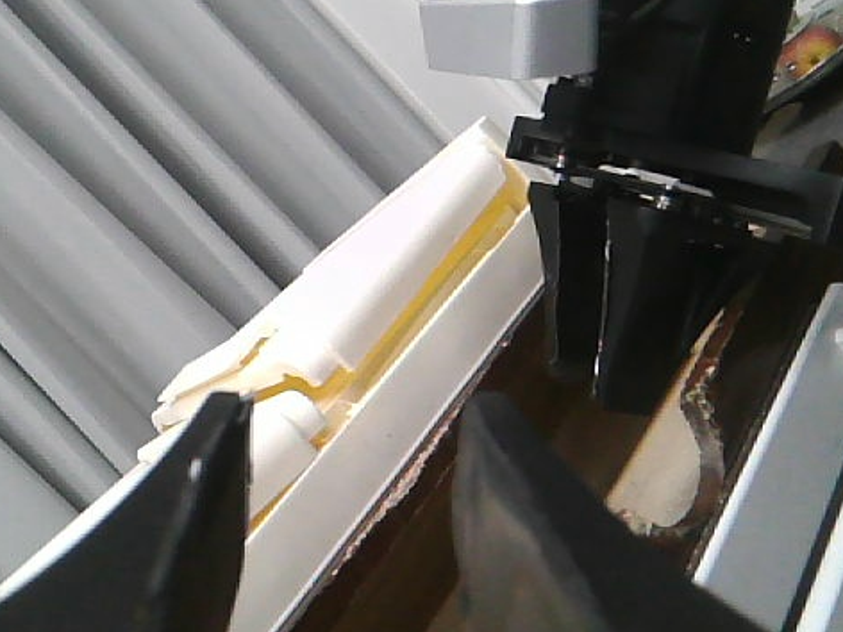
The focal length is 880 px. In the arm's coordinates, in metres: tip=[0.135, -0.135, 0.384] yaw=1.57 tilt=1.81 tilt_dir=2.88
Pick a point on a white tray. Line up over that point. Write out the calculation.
White tray: at (365, 340)
Spot straight below the gripper: (454, 562)
Offset right in the image ≈ -0.007 m
Offset up in the image ≈ 0.236 m
Image right, in the arm's axes = (cos(yaw), sin(yaw)) = (cos(1.57), sin(1.57)) = (0.001, 1.000)
Image up, in the arm's axes = (-sin(yaw), cos(yaw)) = (-1.000, 0.001)
Move = offset right · image right + offset up · image up = -0.007 · (0.001, 1.000) + 0.236 · (-1.000, 0.001) = (-0.236, -0.007) m
New position = tip + move = (0.135, -0.135) + (-0.236, -0.007) = (-0.101, -0.142) m
Length of the move = √((-0.236)² + (-0.007)²) = 0.236 m
Lined up to begin with (within 0.02 m)? 0.236 ≥ 0.02, so no
